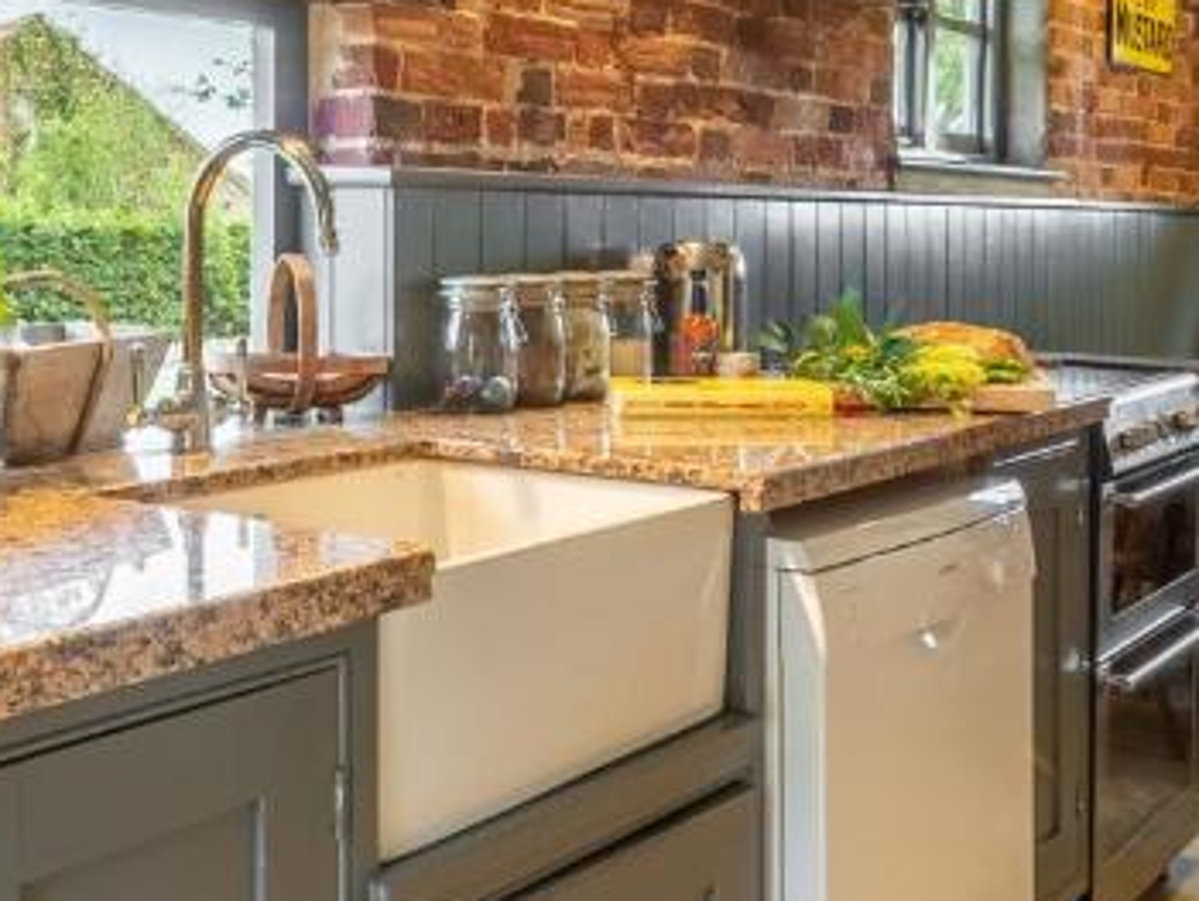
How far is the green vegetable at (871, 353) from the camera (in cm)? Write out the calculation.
Opposite edges: (796, 324), (977, 394)
Physical size ≈ 30.8 cm
Size in pixels = √((977 − 796)² + (394 − 324)²) = 194 px
Focal length ≈ 1640 px
Distance = focal length × physical size ÷ size in pixels = 1640 × 30.8 ÷ 194 = 260.4 cm
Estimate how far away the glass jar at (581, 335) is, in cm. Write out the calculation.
Opposite edges: (582, 271), (589, 400)
Physical size ≈ 20.9 cm
Size in pixels = √((589 − 582)² + (400 − 271)²) = 129 px
Distance = focal length × physical size ÷ size in pixels = 1640 × 20.9 ÷ 129 = 265.7 cm
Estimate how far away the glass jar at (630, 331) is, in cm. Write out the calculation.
Opposite edges: (627, 268), (635, 380)
Physical size ≈ 19.2 cm
Size in pixels = √((635 − 627)² + (380 − 268)²) = 112 px
Distance = focal length × physical size ÷ size in pixels = 1640 × 19.2 ÷ 112 = 281.1 cm
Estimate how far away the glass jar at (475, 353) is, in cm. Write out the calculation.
Opposite edges: (480, 276), (481, 413)
Physical size ≈ 21.2 cm
Size in pixels = √((481 − 480)² + (413 − 276)²) = 137 px
Distance = focal length × physical size ÷ size in pixels = 1640 × 21.2 ÷ 137 = 253.8 cm
